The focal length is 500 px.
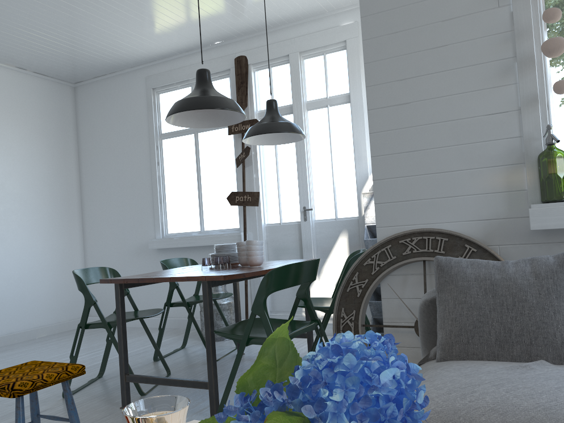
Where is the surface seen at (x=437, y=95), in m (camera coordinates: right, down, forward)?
(0.92, -0.69, 2.99)

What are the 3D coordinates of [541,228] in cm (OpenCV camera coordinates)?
(133, 9, 259)

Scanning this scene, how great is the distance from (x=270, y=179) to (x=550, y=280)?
431 centimetres

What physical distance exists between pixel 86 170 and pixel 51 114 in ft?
3.01

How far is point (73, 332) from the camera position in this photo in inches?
276

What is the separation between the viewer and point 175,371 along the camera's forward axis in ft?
14.7

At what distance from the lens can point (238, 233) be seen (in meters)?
6.19

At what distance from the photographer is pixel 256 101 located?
634 centimetres

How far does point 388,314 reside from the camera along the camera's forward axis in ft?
10.2

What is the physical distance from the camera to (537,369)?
1989mm

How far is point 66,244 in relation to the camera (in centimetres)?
735

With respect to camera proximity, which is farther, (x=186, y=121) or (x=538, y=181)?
(x=186, y=121)

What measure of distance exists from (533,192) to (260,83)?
4199 mm

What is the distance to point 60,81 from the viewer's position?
7.48 m

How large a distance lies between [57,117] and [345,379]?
7911mm

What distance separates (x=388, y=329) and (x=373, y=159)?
106 cm

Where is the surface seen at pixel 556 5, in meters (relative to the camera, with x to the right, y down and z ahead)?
(1.50, -1.13, 2.78)

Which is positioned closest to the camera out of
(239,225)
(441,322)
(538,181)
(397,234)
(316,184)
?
(441,322)

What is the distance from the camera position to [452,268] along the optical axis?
2419 mm

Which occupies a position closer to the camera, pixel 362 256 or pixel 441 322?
pixel 441 322

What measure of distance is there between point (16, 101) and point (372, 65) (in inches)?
219

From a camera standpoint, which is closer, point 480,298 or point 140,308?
point 480,298

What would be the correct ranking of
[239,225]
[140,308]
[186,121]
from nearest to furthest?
[186,121]
[239,225]
[140,308]
